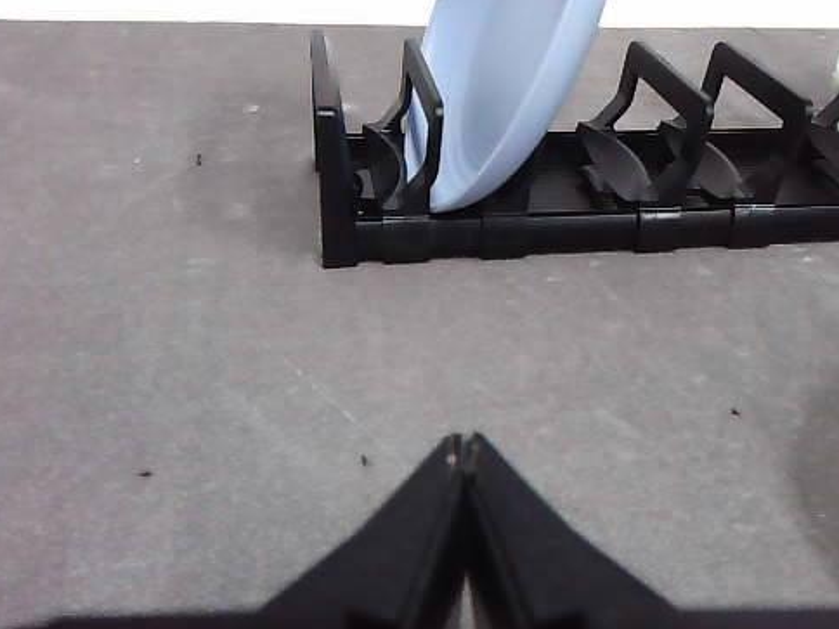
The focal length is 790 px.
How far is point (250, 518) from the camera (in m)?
0.256
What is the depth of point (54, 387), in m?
0.299
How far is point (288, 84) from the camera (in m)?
0.572
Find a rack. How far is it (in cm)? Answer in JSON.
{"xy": [683, 182], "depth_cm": 40.9}
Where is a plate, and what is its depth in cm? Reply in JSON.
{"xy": [510, 35], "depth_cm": 41.6}
